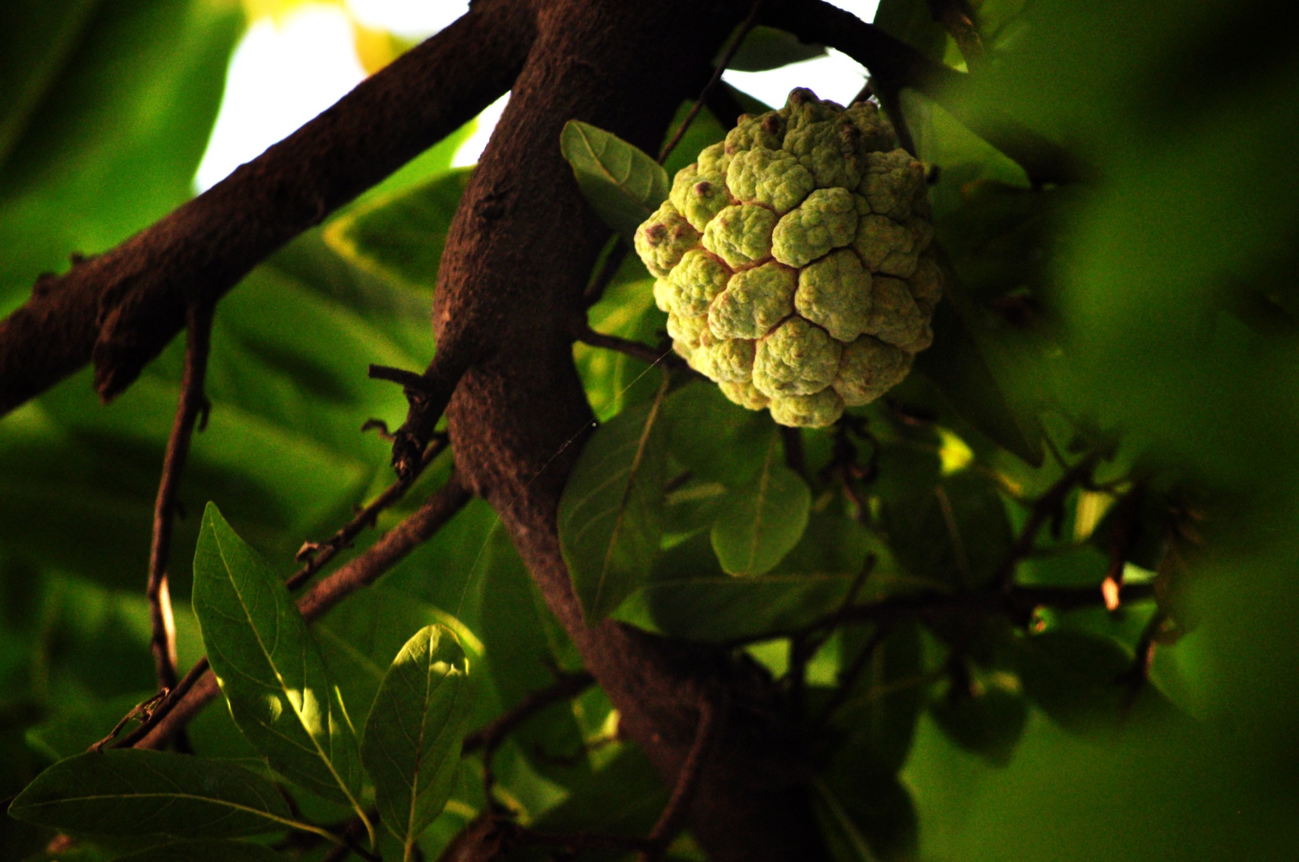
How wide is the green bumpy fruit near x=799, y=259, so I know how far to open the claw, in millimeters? Probably around 77 mm.
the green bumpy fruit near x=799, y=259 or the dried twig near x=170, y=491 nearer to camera Going with the green bumpy fruit.
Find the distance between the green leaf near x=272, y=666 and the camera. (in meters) I'd estimate 0.313 m.
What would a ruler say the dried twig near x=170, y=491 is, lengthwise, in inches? around 4.4 in
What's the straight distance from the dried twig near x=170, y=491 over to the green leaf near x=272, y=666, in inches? Somewhere around 2.9 in.
